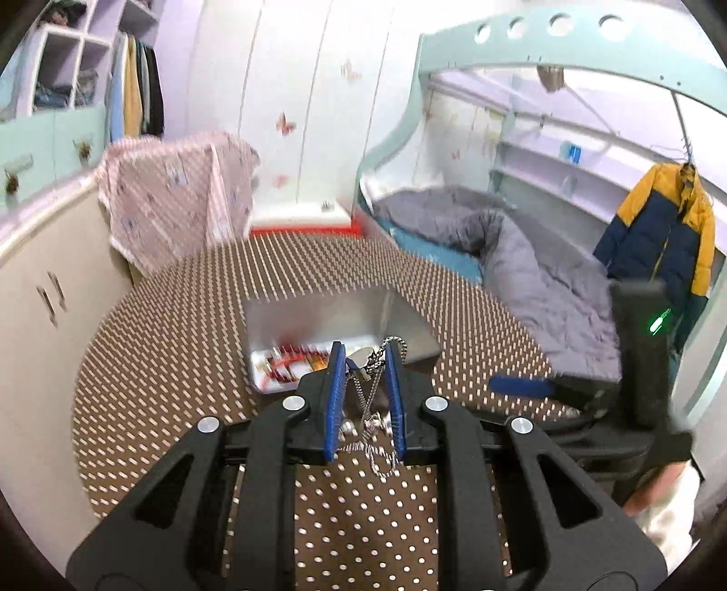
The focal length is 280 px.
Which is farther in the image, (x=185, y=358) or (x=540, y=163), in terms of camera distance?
(x=540, y=163)

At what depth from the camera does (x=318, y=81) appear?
130.0 centimetres

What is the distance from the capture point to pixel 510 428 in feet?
0.204

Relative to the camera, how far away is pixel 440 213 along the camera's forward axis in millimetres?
1389

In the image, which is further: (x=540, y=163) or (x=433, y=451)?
(x=540, y=163)

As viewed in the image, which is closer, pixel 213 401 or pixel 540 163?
pixel 213 401

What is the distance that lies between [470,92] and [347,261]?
1.846 m

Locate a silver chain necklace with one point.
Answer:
[369, 434]

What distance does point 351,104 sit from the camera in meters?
1.443

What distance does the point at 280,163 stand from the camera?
59.47 inches

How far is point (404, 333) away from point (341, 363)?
0.545 ft

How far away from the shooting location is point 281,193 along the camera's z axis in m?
1.609

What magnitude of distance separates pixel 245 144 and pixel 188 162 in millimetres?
538

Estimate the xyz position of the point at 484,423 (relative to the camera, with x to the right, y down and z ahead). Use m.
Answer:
(0.036, 0.043, 0.071)

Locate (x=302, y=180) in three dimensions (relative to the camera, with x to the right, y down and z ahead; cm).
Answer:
(-38.1, -61.5, 161.4)

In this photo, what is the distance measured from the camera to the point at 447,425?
6.6 centimetres

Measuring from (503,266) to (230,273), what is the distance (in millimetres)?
847

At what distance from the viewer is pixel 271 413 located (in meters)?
0.072
